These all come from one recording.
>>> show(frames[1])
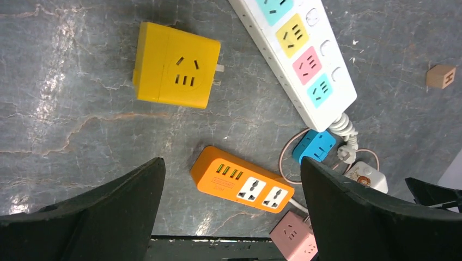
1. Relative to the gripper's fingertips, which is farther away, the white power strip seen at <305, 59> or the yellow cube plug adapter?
white power strip
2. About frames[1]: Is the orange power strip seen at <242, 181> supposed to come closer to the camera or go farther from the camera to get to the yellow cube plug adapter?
closer
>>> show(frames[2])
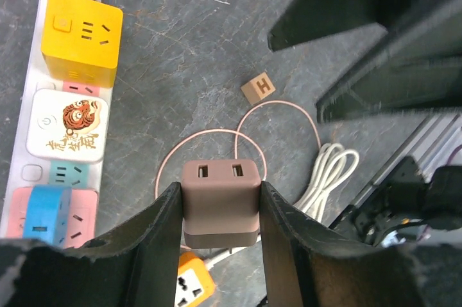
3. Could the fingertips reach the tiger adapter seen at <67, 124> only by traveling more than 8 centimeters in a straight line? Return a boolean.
True
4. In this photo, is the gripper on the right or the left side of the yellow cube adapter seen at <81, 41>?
right
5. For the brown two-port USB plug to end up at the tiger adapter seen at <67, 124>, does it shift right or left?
left
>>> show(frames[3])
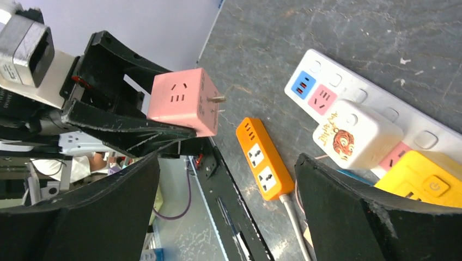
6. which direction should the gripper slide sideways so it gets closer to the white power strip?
right
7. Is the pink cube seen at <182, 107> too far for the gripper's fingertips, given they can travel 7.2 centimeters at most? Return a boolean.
True
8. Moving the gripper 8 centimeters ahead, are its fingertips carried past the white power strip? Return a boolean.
False
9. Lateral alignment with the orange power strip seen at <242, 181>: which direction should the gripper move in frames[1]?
right
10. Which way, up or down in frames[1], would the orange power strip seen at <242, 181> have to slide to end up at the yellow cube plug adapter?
up
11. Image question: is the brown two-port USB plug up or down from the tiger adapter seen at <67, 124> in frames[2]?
down
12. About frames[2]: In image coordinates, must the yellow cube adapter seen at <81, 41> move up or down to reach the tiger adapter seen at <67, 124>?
down
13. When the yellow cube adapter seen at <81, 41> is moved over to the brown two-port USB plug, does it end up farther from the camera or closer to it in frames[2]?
closer
